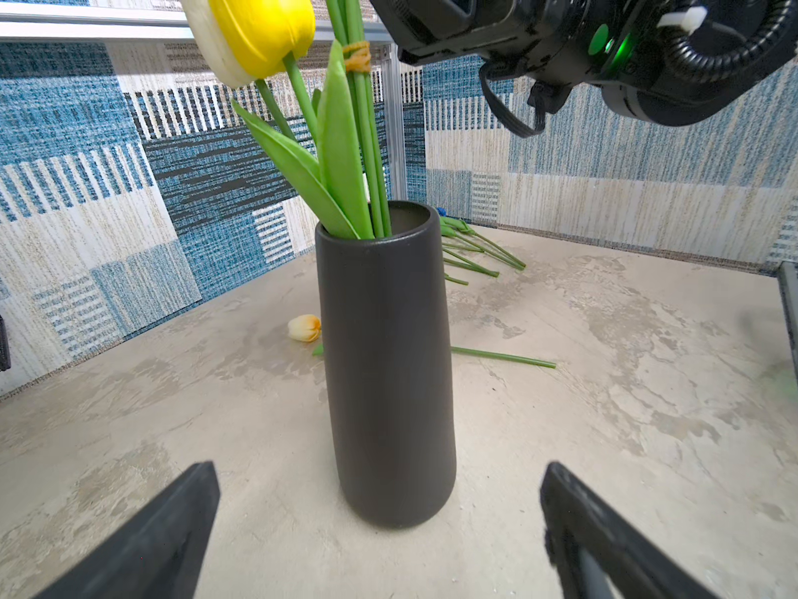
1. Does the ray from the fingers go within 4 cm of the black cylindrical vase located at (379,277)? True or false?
true
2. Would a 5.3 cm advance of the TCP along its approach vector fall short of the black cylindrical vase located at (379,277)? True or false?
true
